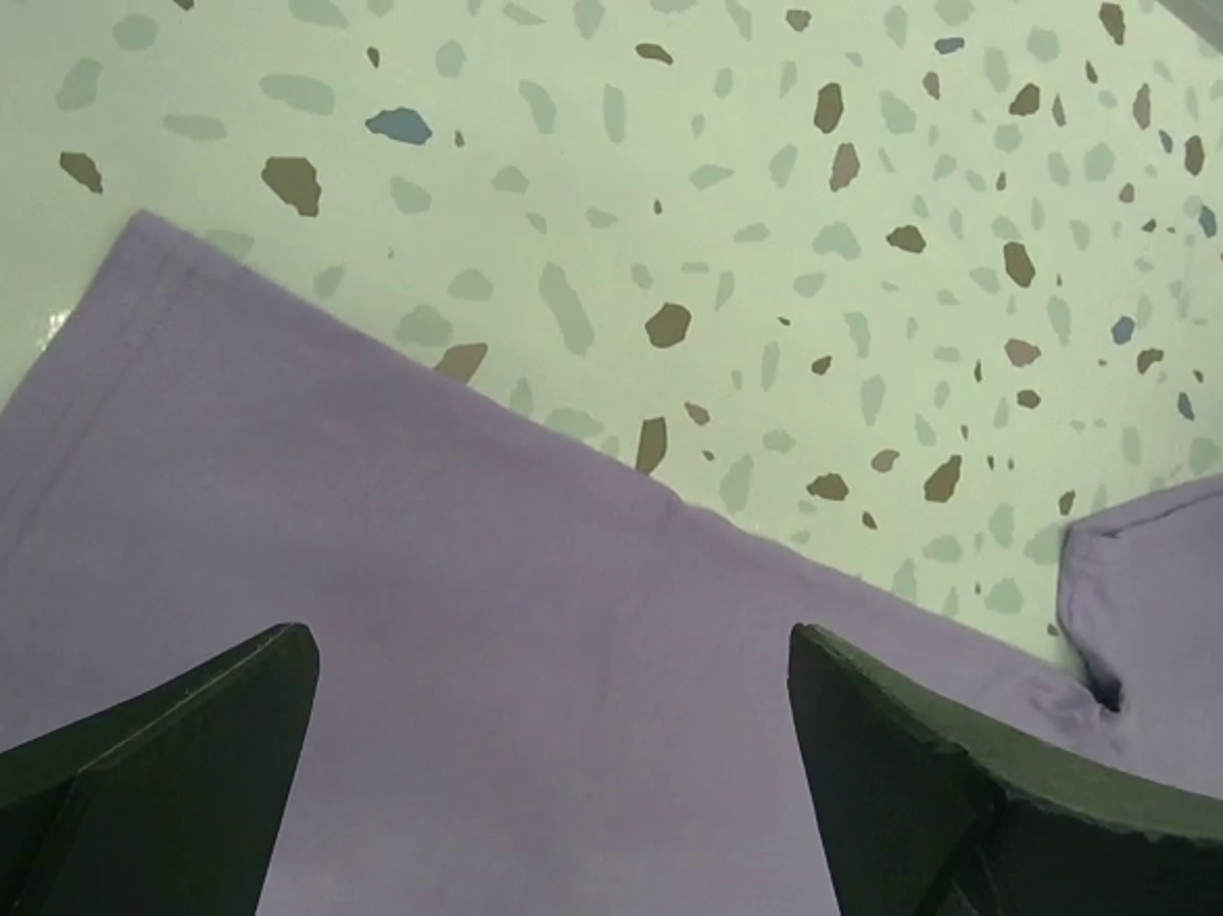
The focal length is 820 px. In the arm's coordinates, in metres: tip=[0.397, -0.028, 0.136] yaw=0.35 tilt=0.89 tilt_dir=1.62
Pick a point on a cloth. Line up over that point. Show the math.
Cloth: at (549, 804)
Where the gripper would land: (432, 580)
Error right in the picture ≈ 0.041 m
Error up in the picture ≈ -0.079 m
Picture right, in the arm's axes = (cos(yaw), sin(yaw)) = (cos(0.35), sin(0.35)) = (0.939, 0.343)
Picture up, in the arm's axes = (-sin(yaw), cos(yaw)) = (-0.343, 0.939)
Move = error right × picture right + error up × picture up = 0.041 × (0.939, 0.343) + (-0.079) × (-0.343, 0.939) = (0.066, -0.060) m
Target = tip + move = (0.397, -0.028) + (0.066, -0.060) = (0.463, -0.088) m
Length of the move = √(0.066² + (-0.060)²) = 0.089 m
Lined up before the move (within 0.02 m)? 0.089 ≥ 0.02, so no
